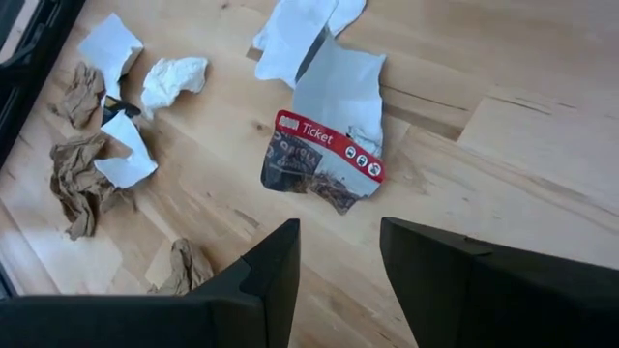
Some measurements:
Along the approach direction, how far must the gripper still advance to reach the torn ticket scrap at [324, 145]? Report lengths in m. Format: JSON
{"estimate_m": 0.111}
